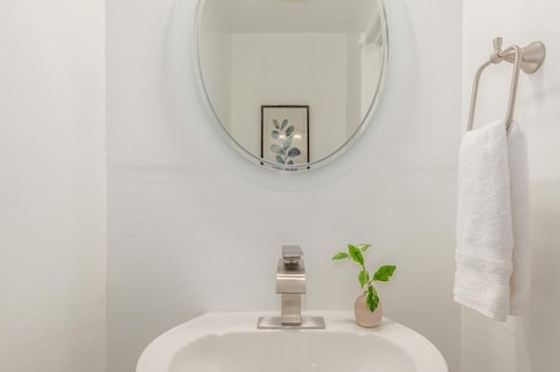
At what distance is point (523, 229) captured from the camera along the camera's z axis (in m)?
0.63

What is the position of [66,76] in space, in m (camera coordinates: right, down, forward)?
(-0.47, -0.24, 0.81)

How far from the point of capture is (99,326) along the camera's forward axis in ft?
3.02

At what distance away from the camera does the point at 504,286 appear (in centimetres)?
61

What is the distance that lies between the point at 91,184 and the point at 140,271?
0.25 meters

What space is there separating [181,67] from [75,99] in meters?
0.26

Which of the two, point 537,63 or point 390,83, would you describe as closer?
point 537,63

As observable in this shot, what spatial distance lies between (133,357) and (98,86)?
0.70 metres

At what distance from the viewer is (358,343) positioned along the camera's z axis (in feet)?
2.65

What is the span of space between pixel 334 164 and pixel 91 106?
0.62 metres

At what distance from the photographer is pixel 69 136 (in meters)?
0.82

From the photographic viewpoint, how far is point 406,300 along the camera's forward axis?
939 millimetres

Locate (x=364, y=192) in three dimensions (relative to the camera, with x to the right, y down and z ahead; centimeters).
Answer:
(22, 2, 94)

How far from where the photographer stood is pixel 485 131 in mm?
671

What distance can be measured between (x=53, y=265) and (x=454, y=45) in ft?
3.55

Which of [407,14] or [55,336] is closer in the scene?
[55,336]

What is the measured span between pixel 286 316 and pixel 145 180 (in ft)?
1.61

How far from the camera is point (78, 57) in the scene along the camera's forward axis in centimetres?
86

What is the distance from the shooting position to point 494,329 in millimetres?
812

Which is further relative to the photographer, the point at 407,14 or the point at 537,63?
the point at 407,14

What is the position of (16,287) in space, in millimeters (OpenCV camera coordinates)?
(-474, 183, 659)
